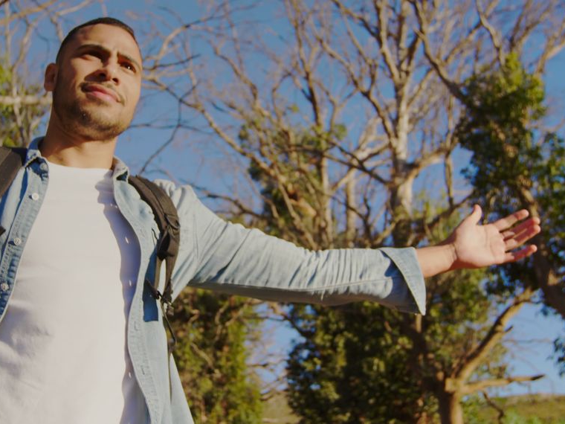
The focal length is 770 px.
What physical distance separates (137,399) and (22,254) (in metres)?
0.46

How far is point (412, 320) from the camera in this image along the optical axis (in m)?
13.1

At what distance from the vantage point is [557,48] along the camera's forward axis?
48.0 ft

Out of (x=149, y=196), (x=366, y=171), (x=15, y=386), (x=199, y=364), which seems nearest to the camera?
(x=15, y=386)

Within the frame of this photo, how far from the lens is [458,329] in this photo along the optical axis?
14.3 m

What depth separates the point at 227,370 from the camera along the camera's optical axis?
59.8ft

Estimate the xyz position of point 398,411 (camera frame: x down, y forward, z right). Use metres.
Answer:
(3.95, 15.28, 2.30)

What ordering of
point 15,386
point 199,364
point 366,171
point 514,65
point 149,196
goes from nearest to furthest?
point 15,386
point 149,196
point 514,65
point 366,171
point 199,364

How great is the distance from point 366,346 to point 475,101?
5.60m

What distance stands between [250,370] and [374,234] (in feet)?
19.6

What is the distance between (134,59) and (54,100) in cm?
27

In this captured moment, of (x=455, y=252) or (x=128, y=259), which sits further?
(x=455, y=252)

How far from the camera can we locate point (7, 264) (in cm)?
185

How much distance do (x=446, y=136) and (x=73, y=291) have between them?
12.8 m

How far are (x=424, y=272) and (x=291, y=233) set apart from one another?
1211 cm

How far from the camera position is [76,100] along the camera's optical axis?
2.19m

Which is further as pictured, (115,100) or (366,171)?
(366,171)

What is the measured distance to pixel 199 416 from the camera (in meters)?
17.4

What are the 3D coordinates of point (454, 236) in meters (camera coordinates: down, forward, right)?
(0.08, 2.42, 0.54)

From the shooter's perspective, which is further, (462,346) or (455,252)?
(462,346)

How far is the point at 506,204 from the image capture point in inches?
428

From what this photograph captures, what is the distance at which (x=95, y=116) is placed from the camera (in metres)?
2.18

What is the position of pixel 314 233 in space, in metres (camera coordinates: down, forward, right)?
(0.44, 15.37, 0.65)
